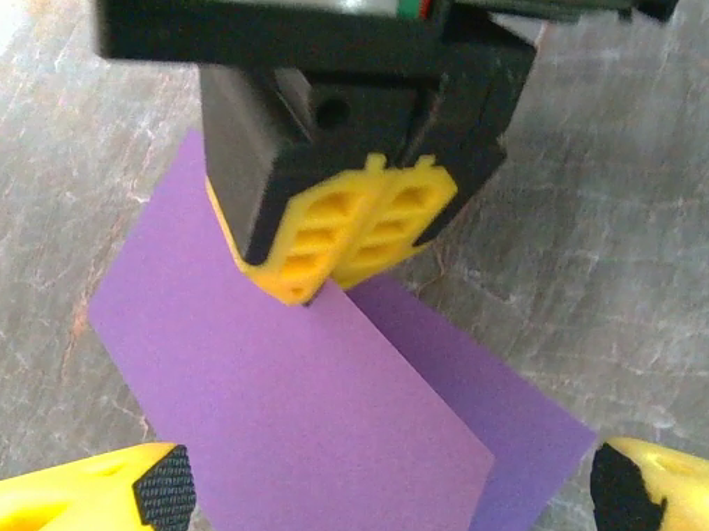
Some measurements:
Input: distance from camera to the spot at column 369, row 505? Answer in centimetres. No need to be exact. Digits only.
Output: 13
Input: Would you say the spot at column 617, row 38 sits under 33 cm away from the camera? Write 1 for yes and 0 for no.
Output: 1
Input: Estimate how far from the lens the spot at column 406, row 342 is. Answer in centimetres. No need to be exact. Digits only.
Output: 16
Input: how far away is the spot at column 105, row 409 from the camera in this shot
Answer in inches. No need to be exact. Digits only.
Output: 9
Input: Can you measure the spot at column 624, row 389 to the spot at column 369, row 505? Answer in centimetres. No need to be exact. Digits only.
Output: 7
